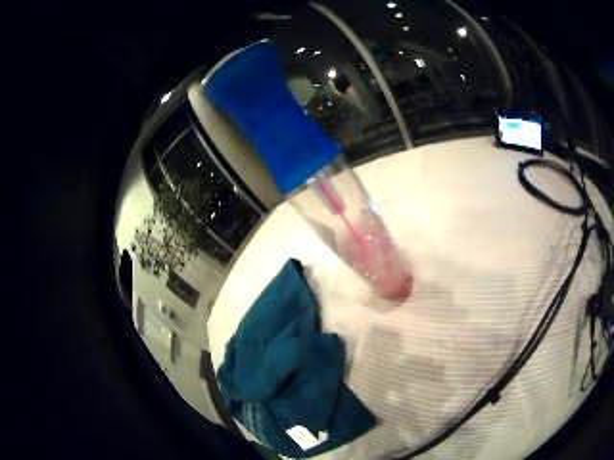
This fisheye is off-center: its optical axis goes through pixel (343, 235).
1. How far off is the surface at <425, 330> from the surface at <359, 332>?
82 mm
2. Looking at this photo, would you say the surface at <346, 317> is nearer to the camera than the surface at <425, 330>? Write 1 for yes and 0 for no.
0
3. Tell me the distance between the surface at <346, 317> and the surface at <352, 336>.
30 mm
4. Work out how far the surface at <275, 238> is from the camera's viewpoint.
530 mm
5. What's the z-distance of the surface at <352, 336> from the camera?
167 mm
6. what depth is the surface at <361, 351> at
147 mm
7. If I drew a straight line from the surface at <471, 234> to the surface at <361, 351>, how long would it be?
210 mm
